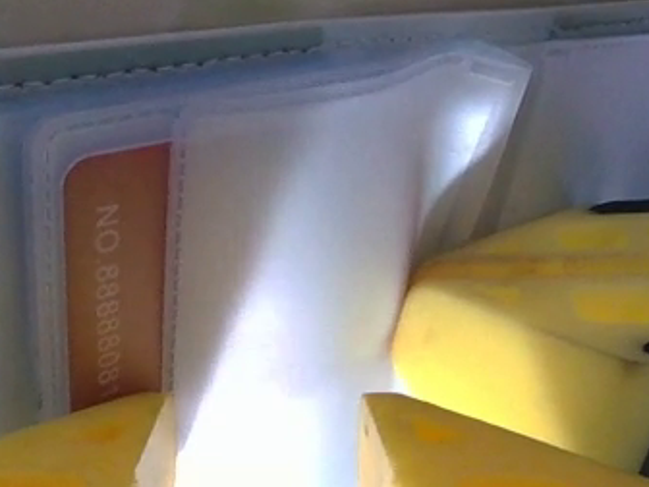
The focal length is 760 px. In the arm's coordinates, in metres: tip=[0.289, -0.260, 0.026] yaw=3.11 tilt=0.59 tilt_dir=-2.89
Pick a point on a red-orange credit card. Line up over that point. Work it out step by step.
Red-orange credit card: pixel (112, 190)
Where the gripper would land: (250, 368)
Offset right in the image ≈ -0.018 m
Offset up in the image ≈ 0.029 m
Image right, in the arm's axes = (cos(yaw), sin(yaw)) = (cos(3.11), sin(3.11)) = (-1.000, 0.032)
Image up, in the arm's axes = (-sin(yaw), cos(yaw)) = (-0.032, -1.000)
Move = offset right × image right + offset up × image up = -0.018 × (-1.000, 0.032) + 0.029 × (-0.032, -1.000) = (0.017, -0.030) m
New position = tip + move = (0.289, -0.260) + (0.017, -0.030) = (0.306, -0.290) m
Distance to move = √(0.017² + (-0.030)²) = 0.034 m
Lined up before moving (within 0.02 m)? 0.034 ≥ 0.02, so no
